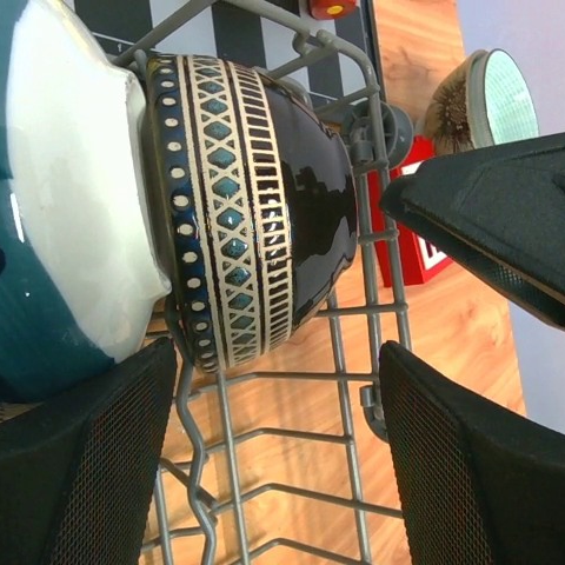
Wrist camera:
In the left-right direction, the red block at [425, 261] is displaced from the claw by 10.2 cm to the right.
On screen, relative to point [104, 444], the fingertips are higher.
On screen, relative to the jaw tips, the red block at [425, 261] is higher.
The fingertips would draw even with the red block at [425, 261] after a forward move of 16.3 cm.
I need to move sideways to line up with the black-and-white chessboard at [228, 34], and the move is 2.6 cm to the left.
